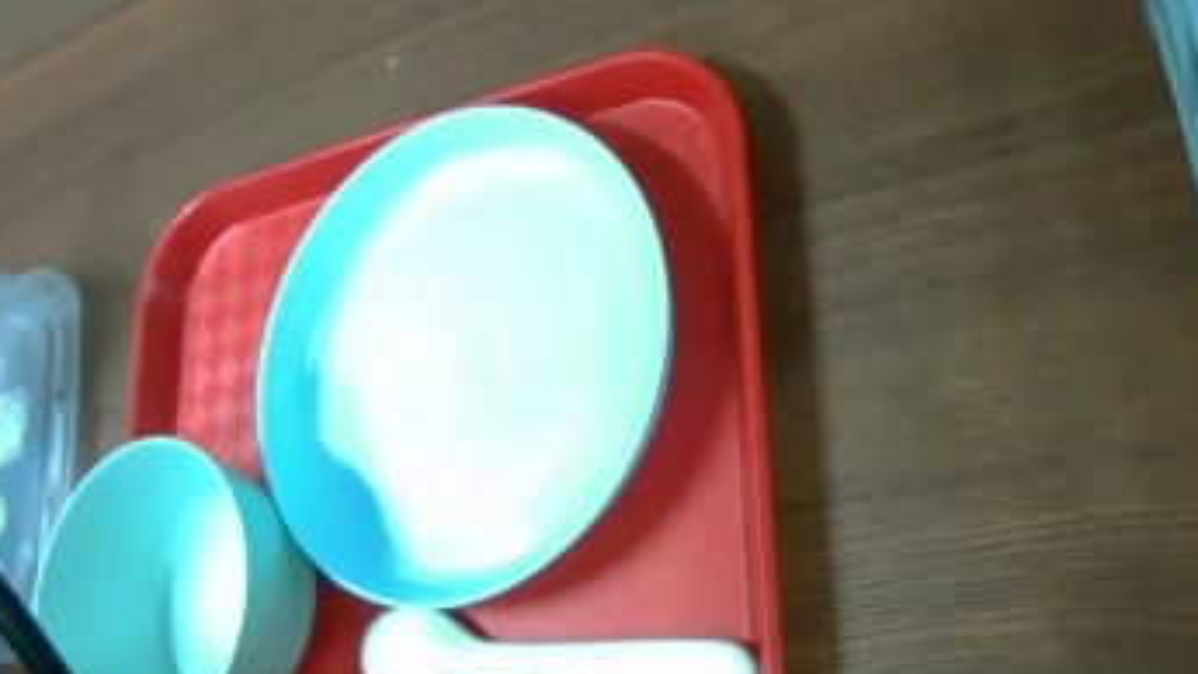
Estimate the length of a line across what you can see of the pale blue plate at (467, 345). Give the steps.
Actual size ~ 18.3 cm
Edges: (463, 112), (463, 602)
Size in the image = 602 - 112 = 490 px
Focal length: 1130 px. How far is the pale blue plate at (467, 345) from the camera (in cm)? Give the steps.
Depth = focal length * actual size / size in the image = 1130 * 18.3 / 490 = 42.2 cm
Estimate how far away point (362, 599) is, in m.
0.42
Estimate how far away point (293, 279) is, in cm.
45.3
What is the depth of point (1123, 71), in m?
0.34
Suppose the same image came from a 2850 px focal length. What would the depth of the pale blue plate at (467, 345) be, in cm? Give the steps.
Depth = focal length * actual size / size in the image = 2850 * 18.3 / 490 = 106.4 cm
